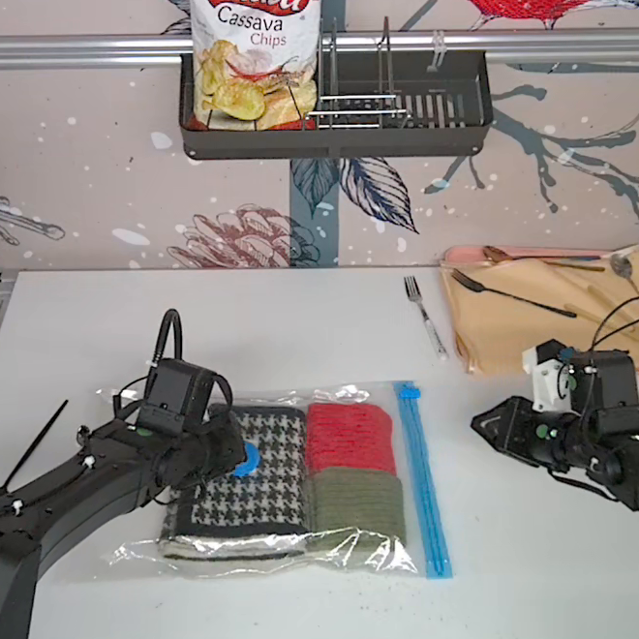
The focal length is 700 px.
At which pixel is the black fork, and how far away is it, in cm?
(557, 311), 117.4 cm
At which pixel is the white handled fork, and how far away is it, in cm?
(440, 349), 111.4 cm
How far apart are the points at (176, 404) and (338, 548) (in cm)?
30.9
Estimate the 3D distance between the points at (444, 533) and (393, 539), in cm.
8.1
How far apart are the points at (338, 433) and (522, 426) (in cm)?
26.1
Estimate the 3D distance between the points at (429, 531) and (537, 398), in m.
0.229
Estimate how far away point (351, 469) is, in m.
0.945
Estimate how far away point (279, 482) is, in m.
0.927
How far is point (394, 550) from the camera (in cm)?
87.5
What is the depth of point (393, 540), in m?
0.881
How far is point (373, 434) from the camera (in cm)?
99.0
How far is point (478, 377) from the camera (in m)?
1.069
